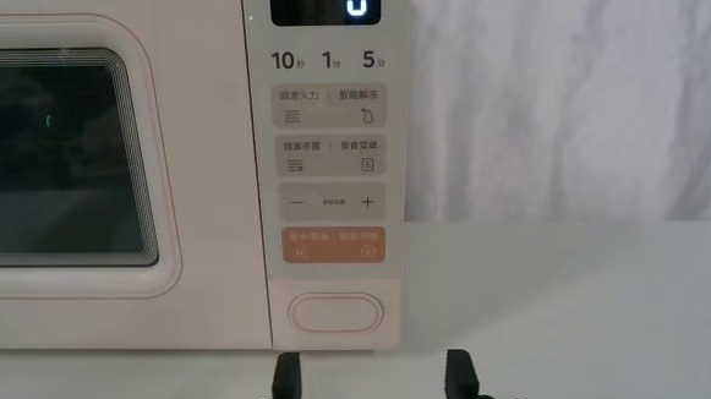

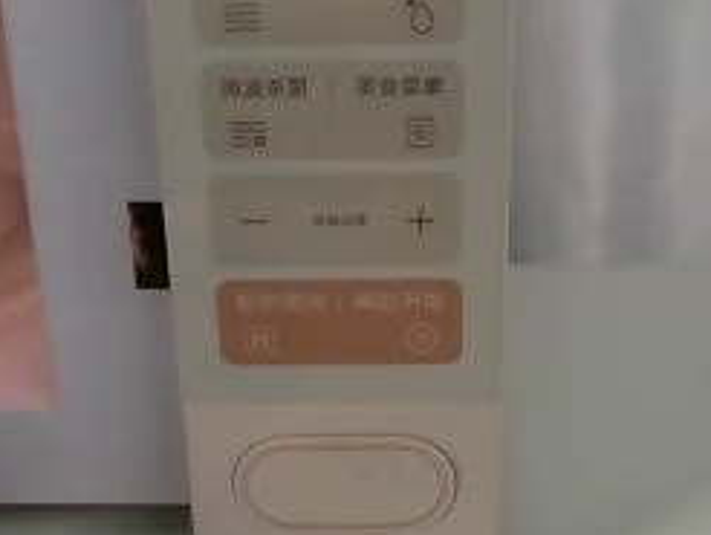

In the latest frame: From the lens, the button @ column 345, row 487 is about 0.29 m away.
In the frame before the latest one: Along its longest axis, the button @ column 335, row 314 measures 0.06 m.
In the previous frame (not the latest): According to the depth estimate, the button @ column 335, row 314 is 0.29 m from the camera.
